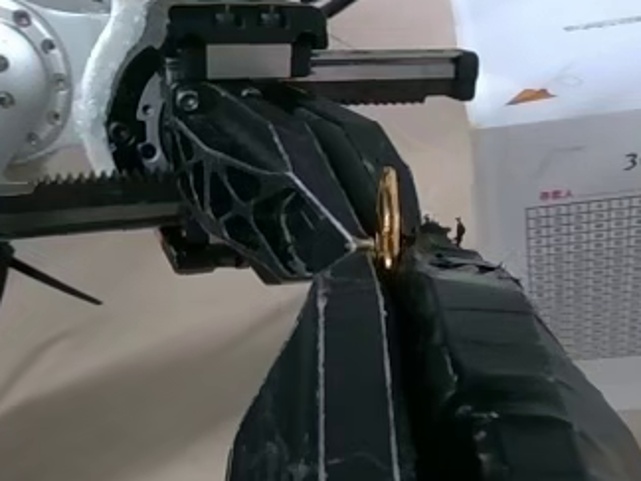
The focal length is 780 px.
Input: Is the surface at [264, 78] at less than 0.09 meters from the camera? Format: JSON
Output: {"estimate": false}
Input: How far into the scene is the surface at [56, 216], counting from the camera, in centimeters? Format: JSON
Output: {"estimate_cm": 16.0}
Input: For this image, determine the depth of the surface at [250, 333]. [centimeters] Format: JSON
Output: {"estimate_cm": 38.9}
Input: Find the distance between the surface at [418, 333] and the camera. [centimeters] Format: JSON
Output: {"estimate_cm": 7.5}
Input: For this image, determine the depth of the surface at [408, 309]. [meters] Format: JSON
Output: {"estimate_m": 0.079}
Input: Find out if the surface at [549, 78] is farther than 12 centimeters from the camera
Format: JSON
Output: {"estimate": true}
